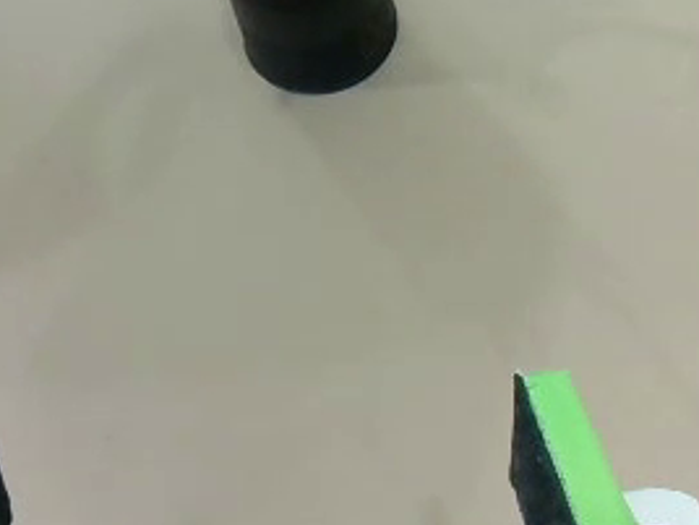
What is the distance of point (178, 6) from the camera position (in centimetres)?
50.4

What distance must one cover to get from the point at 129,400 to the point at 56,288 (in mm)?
71

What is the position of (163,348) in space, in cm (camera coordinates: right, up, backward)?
(-8.7, -4.1, -44.0)

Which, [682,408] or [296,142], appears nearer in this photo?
[682,408]

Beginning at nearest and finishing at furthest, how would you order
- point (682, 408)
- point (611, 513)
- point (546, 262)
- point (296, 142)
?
point (611, 513) < point (682, 408) < point (546, 262) < point (296, 142)

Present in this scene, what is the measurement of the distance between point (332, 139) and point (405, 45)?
0.211 ft

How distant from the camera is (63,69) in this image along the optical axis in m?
0.50

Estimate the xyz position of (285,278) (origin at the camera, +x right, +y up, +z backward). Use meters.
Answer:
(-0.030, -0.008, -0.445)

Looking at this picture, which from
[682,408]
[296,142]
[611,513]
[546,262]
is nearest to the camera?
[611,513]

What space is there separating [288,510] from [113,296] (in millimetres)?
135

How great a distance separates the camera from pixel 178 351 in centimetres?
43.8

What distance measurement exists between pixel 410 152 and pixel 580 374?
0.441 feet

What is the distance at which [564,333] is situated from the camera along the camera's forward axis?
1.381ft

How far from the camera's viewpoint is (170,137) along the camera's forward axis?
47.7 cm

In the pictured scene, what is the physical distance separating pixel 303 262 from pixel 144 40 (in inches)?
6.27

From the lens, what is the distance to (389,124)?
0.47m

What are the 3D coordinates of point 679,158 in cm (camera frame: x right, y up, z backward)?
(16.1, 4.8, -44.1)

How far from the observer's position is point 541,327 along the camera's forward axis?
42.3 cm

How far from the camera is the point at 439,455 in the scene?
16.15 inches

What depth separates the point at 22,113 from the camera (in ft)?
1.62

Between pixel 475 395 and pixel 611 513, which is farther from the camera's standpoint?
pixel 475 395

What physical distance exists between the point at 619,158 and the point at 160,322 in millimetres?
234
